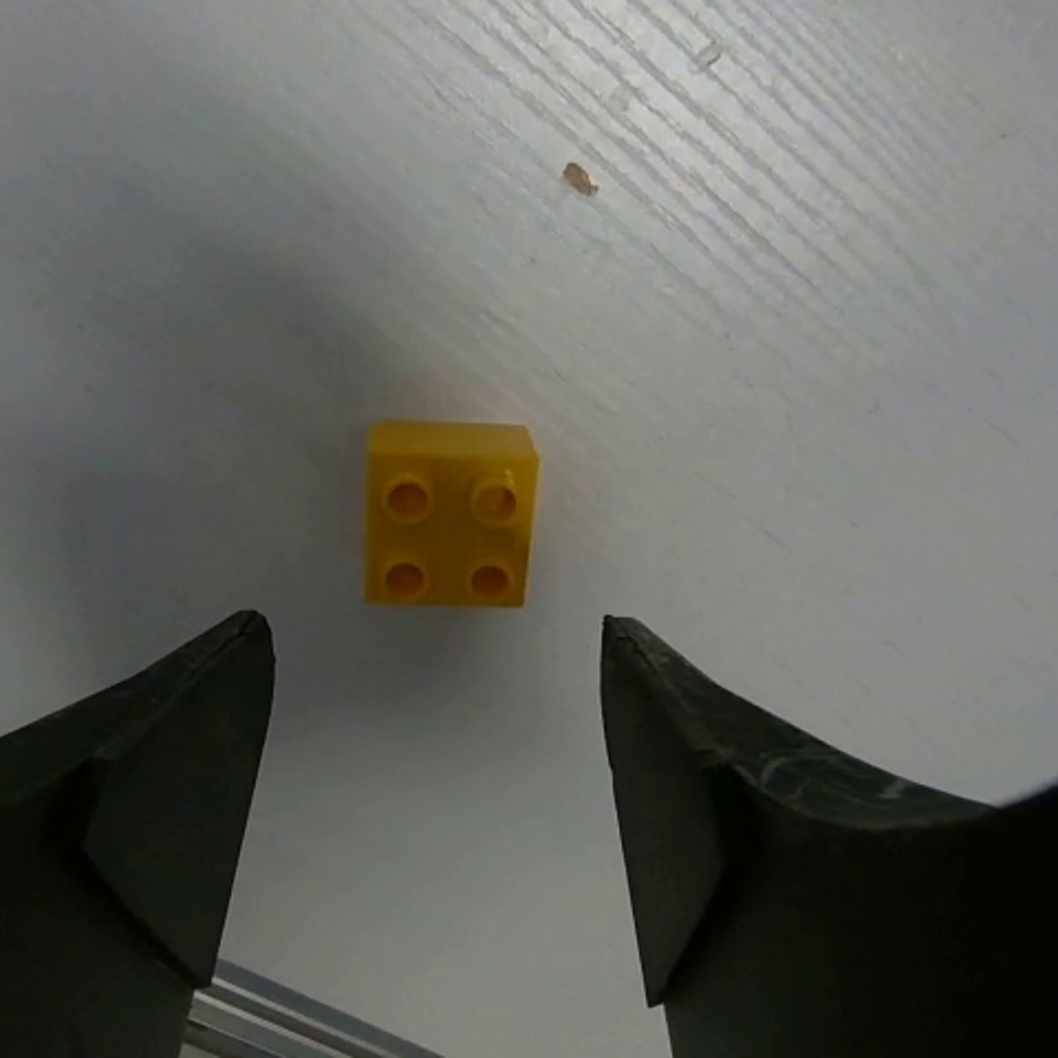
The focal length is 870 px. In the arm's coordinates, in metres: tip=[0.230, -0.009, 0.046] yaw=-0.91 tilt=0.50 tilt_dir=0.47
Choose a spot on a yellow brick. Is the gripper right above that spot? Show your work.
Yellow brick: at (452, 486)
Going straight down, the gripper lands at: (427, 590)
Offset right in the image ≈ 0.005 m
Offset up in the image ≈ 0.021 m
Image right, in the arm's axes = (cos(yaw), sin(yaw)) = (cos(-0.91), sin(-0.91)) = (0.614, -0.790)
Image up, in the arm's axes = (-sin(yaw), cos(yaw)) = (0.790, 0.614)
Move = offset right · image right + offset up · image up = 0.005 · (0.614, -0.790) + 0.021 · (0.790, 0.614) = (0.020, 0.009) m
Goal = tip + move = (0.230, -0.009) + (0.020, 0.009) = (0.250, 0.000) m
Distance to move = √(0.020² + 0.009²) = 0.022 m
Lined up (within 0.02 m)? 0.022 ≥ 0.02, so no
